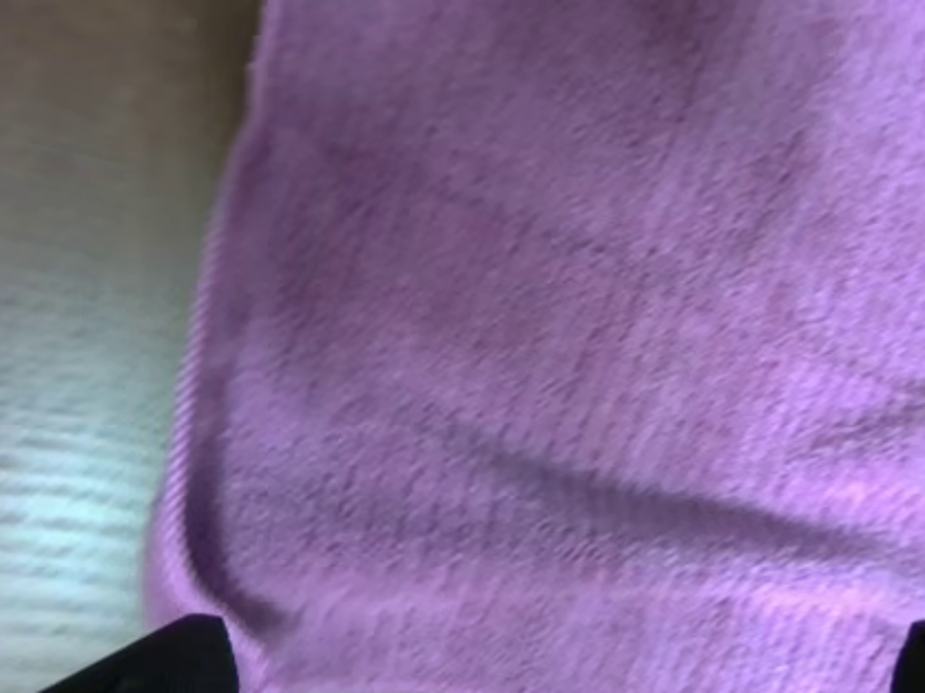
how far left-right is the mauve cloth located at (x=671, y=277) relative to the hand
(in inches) 1.4 inches to the right
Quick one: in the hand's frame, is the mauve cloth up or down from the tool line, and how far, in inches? 0.4 inches up
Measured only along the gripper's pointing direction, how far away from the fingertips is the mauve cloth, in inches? 5.4 inches
